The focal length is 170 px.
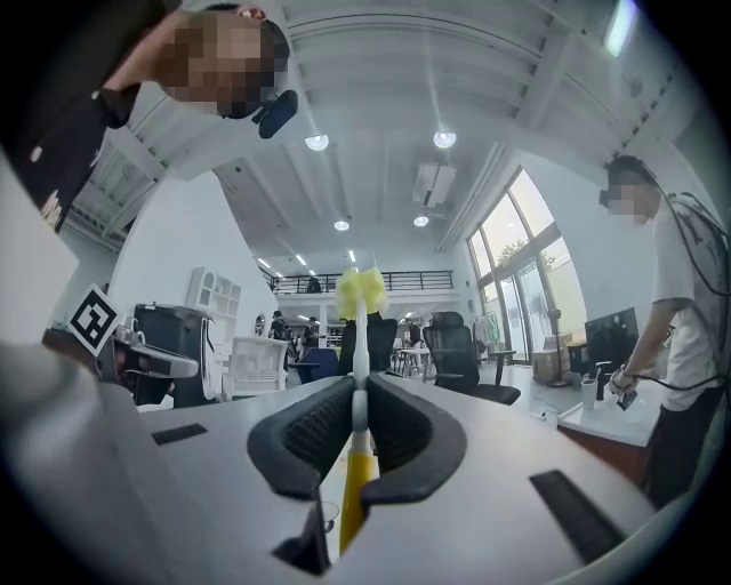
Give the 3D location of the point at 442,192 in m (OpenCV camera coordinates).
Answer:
(2.190, -2.785, 4.223)

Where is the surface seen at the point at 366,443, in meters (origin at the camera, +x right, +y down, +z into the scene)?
(0.001, 0.090, 0.082)

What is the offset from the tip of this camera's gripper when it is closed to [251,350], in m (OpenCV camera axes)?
(-0.893, 0.417, 1.083)

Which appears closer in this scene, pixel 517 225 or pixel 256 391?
pixel 256 391

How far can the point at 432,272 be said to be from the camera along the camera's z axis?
6082 millimetres

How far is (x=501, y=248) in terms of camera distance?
12.583 feet

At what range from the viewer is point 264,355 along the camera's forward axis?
4.131 feet

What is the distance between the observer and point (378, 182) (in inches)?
162.61

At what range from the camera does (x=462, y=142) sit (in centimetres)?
283.7

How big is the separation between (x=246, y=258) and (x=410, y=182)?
14.777ft

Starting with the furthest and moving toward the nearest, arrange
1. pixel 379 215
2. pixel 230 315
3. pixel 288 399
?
pixel 379 215 → pixel 230 315 → pixel 288 399

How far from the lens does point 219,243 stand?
254.3 cm

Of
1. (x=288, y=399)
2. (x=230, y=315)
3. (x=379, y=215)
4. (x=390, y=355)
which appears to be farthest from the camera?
(x=379, y=215)

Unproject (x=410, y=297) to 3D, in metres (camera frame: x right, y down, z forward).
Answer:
(1.604, 0.226, 5.907)

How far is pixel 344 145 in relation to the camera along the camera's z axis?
3.219m

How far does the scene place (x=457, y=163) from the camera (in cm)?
339.5

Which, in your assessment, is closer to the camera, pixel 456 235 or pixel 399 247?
pixel 456 235

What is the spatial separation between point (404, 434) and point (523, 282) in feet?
16.073

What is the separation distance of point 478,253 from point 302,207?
5703 mm

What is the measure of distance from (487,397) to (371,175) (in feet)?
15.915

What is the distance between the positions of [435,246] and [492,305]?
10.401 feet

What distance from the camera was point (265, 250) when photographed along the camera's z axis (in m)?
5.893

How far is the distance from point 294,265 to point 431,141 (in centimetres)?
610.6

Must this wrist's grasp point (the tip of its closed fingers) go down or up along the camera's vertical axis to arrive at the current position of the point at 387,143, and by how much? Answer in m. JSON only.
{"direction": "up", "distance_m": 3.392}

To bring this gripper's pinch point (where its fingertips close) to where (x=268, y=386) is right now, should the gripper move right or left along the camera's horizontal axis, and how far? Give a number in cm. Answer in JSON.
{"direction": "left", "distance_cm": 81.9}

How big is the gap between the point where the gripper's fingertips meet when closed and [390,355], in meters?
1.050

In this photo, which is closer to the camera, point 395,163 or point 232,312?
point 232,312
